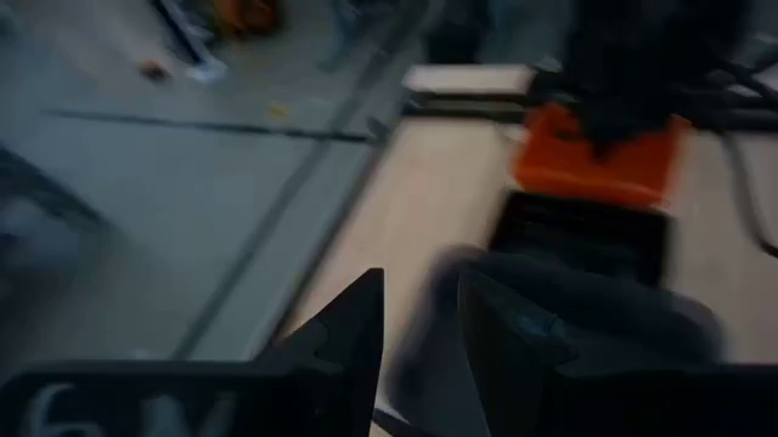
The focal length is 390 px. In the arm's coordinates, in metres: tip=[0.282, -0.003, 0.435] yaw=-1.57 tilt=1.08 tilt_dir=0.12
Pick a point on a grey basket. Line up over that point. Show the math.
Grey basket: at (584, 317)
Spot straight below the gripper: below the picture
Error right in the picture ~ 0.094 m
Error up in the picture ~ 0.086 m
Picture right, in the arm's axes = (cos(yaw), sin(yaw)) = (cos(-1.57), sin(-1.57)) = (0.001, -1.000)
Picture up, in the arm's axes = (-sin(yaw), cos(yaw)) = (1.000, 0.001)
Move = error right * picture right + error up * picture up = 0.094 * (0.001, -1.000) + 0.086 * (1.000, 0.001) = (0.086, -0.094) m
New position = tip + move = (0.282, -0.003) + (0.086, -0.094) = (0.368, -0.097) m
Distance to move = sqrt(0.086**2 + (-0.094)**2) = 0.127 m
Lined up before the move (within 0.02 m)? 0.127 >= 0.02, so no
